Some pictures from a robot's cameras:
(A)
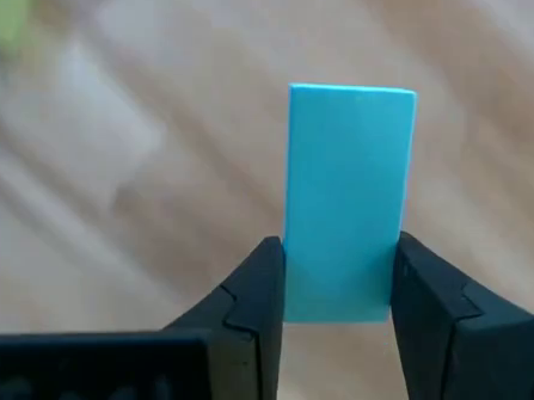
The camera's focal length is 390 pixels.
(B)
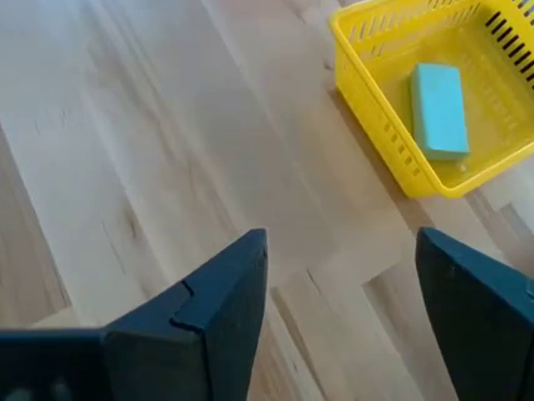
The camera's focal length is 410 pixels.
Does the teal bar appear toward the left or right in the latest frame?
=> Right
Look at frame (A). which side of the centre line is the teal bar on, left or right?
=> Right
